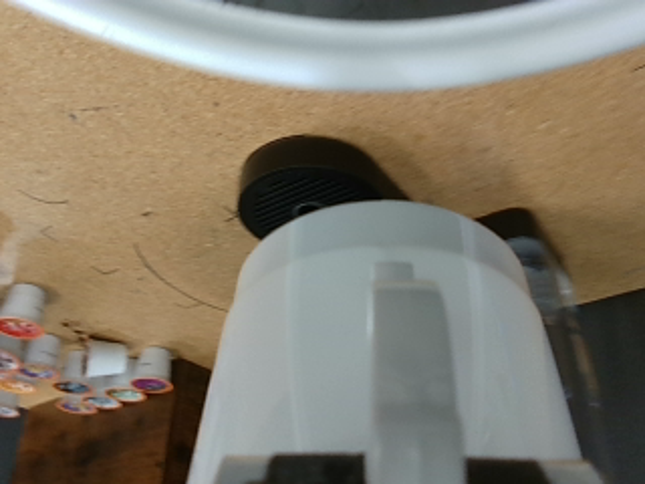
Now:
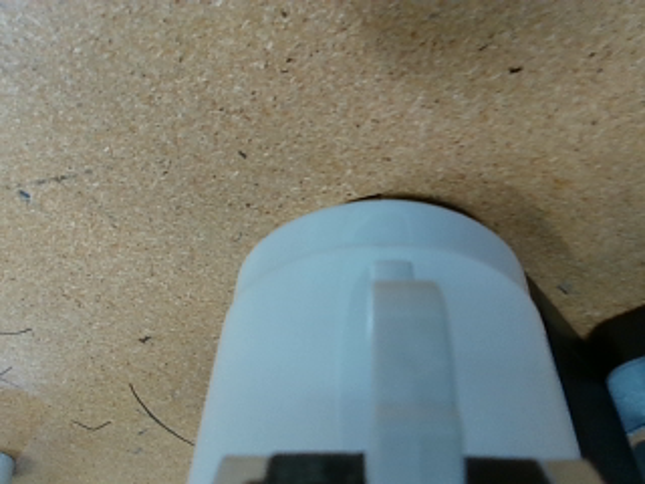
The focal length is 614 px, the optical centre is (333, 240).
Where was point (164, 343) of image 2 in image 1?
[159, 218]
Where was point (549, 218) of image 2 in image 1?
[414, 157]
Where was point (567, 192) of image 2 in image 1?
[424, 142]
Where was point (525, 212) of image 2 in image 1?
[398, 153]
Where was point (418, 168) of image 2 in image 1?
[328, 121]
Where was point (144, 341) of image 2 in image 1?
[145, 215]
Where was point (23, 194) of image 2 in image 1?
[72, 116]
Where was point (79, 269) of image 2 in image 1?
[105, 165]
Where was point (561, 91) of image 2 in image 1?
hidden
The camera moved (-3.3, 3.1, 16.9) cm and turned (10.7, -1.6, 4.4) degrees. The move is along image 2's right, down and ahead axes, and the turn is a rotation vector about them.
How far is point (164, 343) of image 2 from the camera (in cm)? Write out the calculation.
In image 1: (159, 218)
Lens distortion: small
Corrected for the turn = (159, 218) rotated by (-10.7, 1.6, -4.4) degrees = (179, 346)
Shift in x = 179 − 164 = 15 px
Pixels from centre = 179 − 333 = -154 px
Depth = (focal length × move right − pixels from centre × move ahead) / shift = (614 × (-3.3) − (-154) × 16.9) / 15 = (-2026.2 − (-2602.6)) / 15 = 576.4 / 15 = 38.4 cm
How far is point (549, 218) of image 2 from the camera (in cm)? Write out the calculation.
In image 1: (414, 157)
Lens distortion: small
Corrected for the turn = (414, 157) rotated by (-10.7, 1.6, -4.4) degrees = (429, 265)
Shift in x = 429 − 549 = -120 px
Pixels from centre = 429 − 333 = 96 px
Depth = (focal length × move right − pixels from centre × move ahead) / shift = (614 × (-3.3) − 96 × 16.9) / (-120) = (-2026.2 − 1622.4) / (-120) = -3648.6 / (-120) = 30.4 cm
